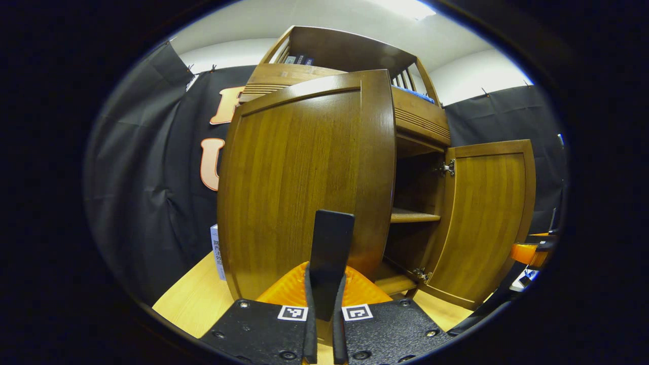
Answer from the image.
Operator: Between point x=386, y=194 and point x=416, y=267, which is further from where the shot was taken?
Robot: Point x=416, y=267.
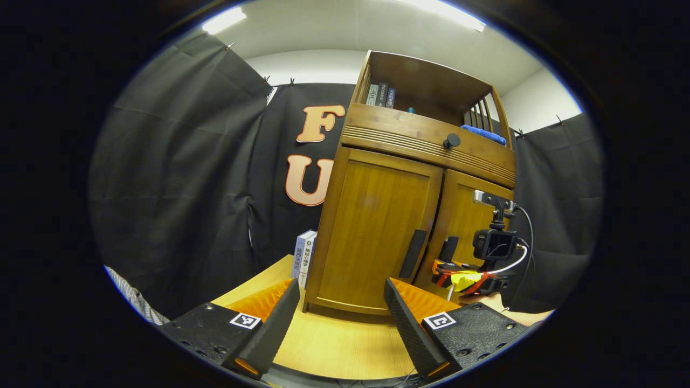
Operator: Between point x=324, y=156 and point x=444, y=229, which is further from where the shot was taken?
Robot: Point x=324, y=156.
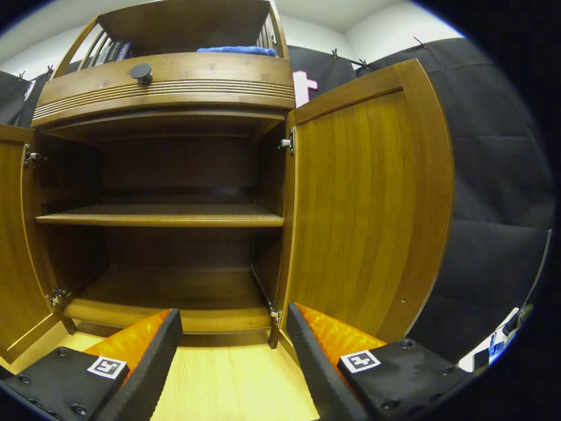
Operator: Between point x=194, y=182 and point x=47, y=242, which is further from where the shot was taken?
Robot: Point x=194, y=182.
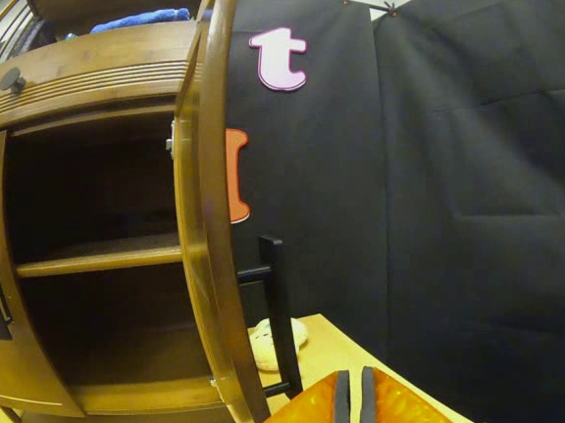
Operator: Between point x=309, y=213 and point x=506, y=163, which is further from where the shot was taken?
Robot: Point x=309, y=213.
